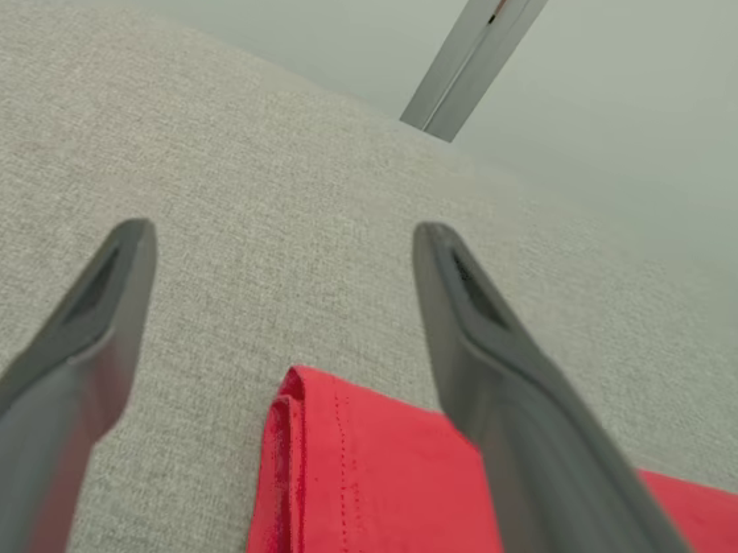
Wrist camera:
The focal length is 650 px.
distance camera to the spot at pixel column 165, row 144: 293 millimetres
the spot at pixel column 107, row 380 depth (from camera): 78 millimetres
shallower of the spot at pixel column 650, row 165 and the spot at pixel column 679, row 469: the spot at pixel column 679, row 469
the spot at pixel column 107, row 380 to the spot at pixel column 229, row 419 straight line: 136 millimetres
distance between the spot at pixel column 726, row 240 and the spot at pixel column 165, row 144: 804 millimetres
